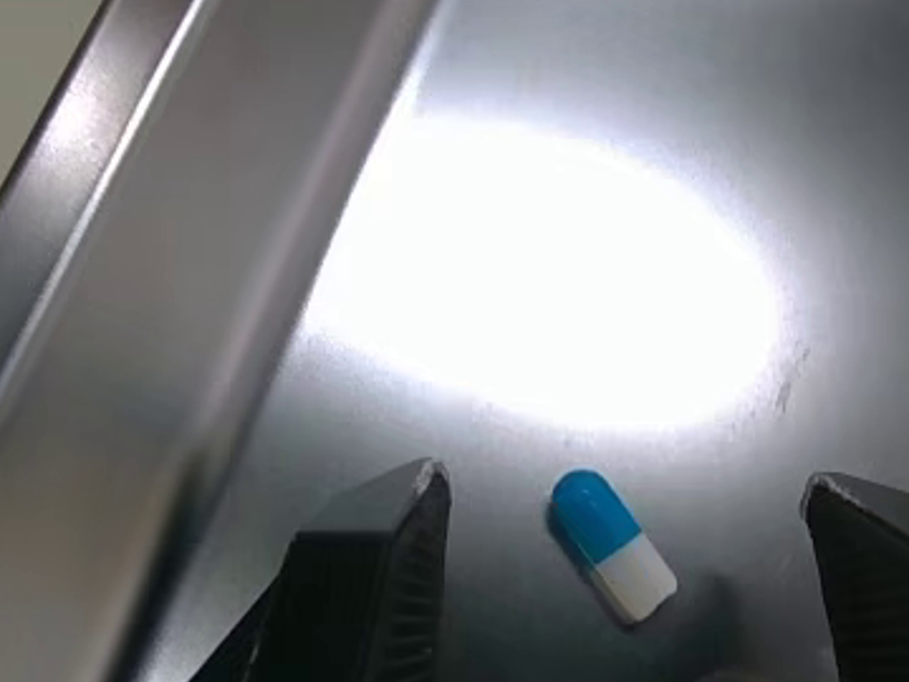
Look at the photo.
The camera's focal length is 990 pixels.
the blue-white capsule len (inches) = 0.8
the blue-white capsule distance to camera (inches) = 4.7
